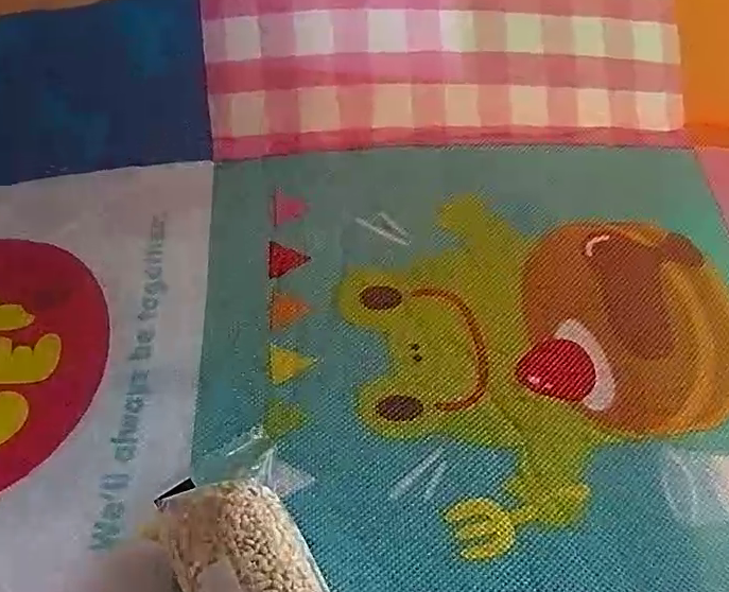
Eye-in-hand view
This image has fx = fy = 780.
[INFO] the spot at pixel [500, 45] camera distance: 31.2 cm.
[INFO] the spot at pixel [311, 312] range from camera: 26.5 cm.
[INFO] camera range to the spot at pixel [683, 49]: 31.7 cm.
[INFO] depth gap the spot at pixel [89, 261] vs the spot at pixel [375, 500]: 7.4 cm.
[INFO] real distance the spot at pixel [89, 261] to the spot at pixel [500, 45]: 18.3 cm.
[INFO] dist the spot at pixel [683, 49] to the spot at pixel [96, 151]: 25.2 cm.
